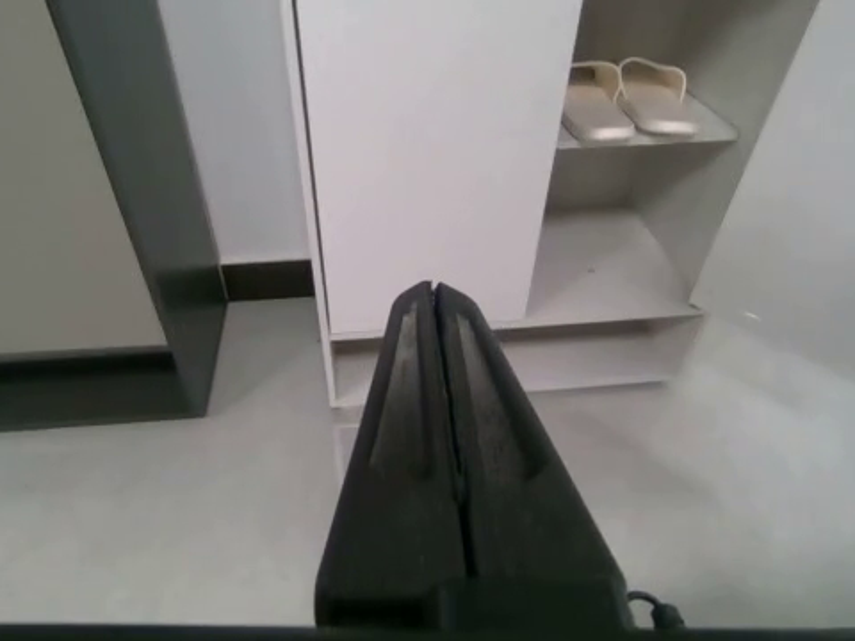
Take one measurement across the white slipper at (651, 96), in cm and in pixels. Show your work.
True size ≈ 7.5 cm
Endpoints: (618, 96), (683, 96)
Apparent size = 683 - 618 = 65 px
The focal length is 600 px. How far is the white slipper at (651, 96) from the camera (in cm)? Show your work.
Depth = focal length * true size / apparent size = 600 * 7.5 / 65 = 69.2 cm
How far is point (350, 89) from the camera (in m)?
0.52
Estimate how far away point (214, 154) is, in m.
0.82
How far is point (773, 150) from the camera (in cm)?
58.1
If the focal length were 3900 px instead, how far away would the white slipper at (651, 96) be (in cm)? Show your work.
Depth = focal length * true size / apparent size = 3900 * 7.5 / 65 = 450.0 cm
